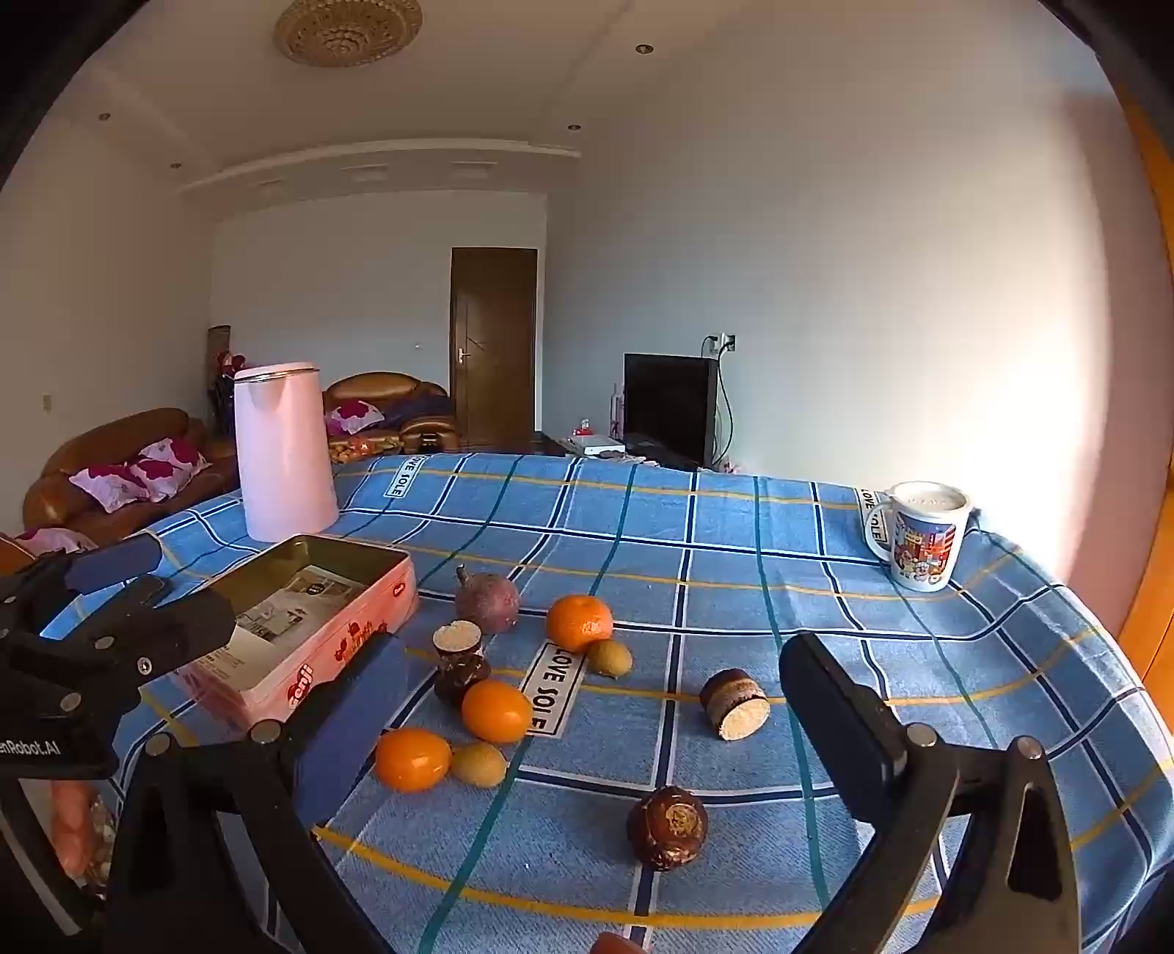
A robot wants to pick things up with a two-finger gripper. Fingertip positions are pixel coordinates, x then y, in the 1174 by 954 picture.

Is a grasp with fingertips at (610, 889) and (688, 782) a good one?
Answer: Yes

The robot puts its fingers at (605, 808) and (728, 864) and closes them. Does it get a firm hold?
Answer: Yes

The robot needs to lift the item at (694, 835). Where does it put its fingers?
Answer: [[603, 822], [726, 848]]

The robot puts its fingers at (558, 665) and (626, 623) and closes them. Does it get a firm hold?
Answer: Yes

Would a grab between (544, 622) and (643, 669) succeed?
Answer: Yes

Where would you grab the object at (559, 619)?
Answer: [[565, 660], [621, 627]]

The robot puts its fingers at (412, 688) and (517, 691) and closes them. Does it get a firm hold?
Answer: Yes

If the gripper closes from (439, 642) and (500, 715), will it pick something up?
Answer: No

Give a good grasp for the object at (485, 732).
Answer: [[421, 705], [506, 678]]

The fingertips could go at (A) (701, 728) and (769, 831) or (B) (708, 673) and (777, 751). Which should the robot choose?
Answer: B

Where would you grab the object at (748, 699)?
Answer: [[677, 722], [782, 703]]

